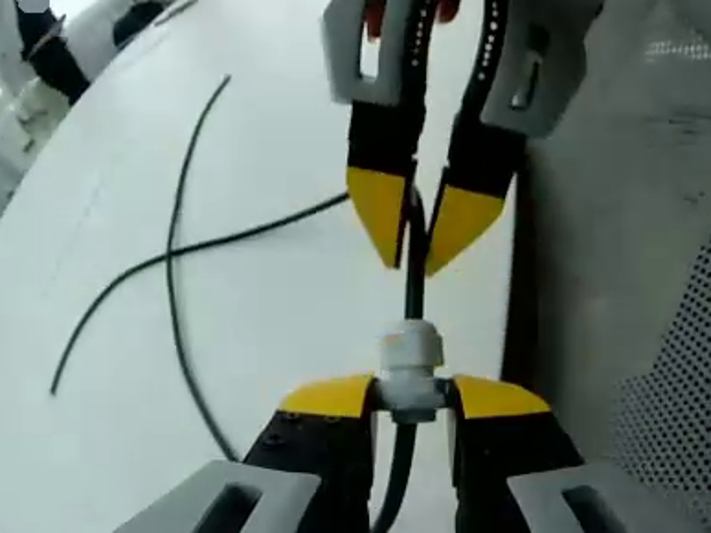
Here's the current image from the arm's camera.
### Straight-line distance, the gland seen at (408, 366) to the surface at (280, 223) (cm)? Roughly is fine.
Best guess: 23 centimetres.

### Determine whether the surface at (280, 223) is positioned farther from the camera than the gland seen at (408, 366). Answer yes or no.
Yes

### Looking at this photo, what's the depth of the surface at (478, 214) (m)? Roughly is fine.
About 0.12 metres.

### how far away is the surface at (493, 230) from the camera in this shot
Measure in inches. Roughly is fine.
Around 10 inches.

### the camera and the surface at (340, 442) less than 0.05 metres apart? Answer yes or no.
No

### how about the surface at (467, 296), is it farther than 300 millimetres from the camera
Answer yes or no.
No

